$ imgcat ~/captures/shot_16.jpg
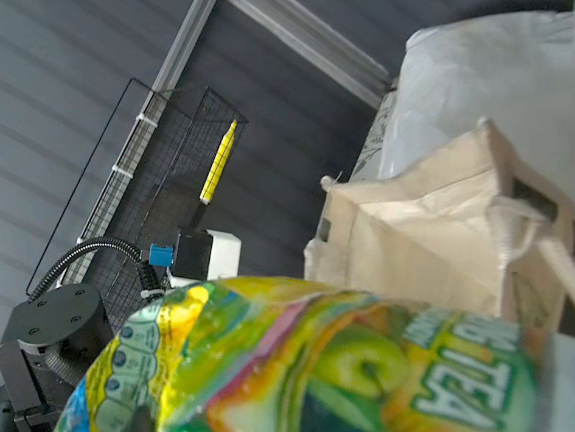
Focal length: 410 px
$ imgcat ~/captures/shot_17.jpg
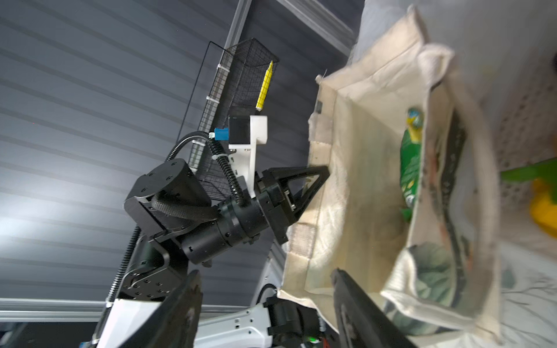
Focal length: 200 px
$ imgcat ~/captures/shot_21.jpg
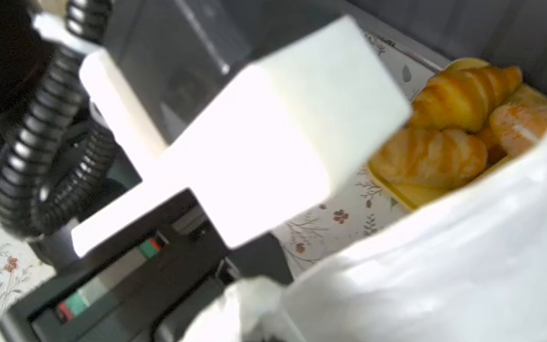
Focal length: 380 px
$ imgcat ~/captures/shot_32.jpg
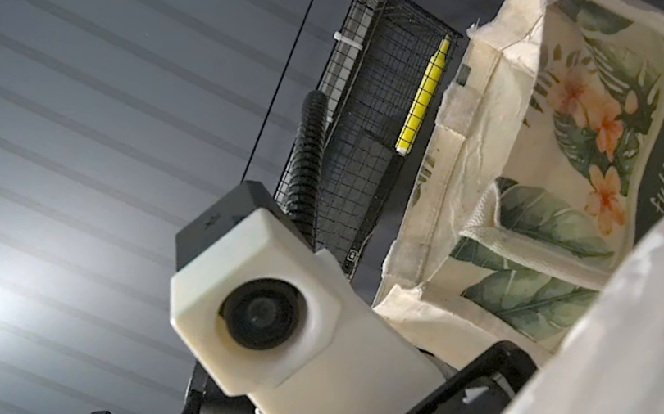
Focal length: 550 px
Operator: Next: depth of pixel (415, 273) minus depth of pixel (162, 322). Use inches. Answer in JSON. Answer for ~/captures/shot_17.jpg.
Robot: {"answer_in": 3.1}
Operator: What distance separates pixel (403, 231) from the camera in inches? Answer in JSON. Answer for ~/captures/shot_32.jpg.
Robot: {"answer_in": 19.6}
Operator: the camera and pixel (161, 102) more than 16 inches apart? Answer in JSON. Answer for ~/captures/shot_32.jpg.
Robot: {"answer": true}
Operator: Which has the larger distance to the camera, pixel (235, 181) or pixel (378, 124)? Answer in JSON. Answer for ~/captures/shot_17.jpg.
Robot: {"answer": "pixel (378, 124)"}
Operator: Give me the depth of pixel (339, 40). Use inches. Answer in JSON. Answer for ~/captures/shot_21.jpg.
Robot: {"answer_in": 2.5}
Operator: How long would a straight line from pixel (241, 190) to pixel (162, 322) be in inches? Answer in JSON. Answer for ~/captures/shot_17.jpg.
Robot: {"answer_in": 6.5}
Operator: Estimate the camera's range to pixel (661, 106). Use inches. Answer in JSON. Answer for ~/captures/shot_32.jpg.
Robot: {"answer_in": 13.9}
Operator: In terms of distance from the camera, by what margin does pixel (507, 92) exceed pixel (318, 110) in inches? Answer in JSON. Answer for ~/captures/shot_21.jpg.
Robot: {"answer_in": 16.8}
